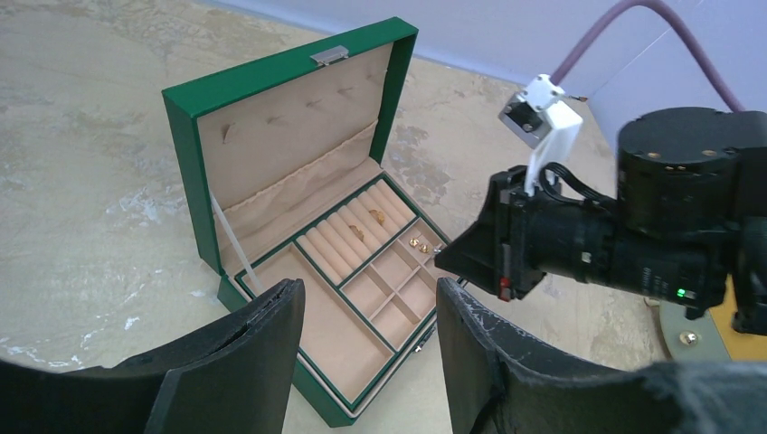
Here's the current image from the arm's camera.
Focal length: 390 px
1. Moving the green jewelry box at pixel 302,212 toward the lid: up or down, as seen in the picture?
Up.
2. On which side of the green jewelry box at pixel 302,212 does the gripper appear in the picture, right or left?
Right.
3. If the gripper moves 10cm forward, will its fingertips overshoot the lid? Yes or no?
No.
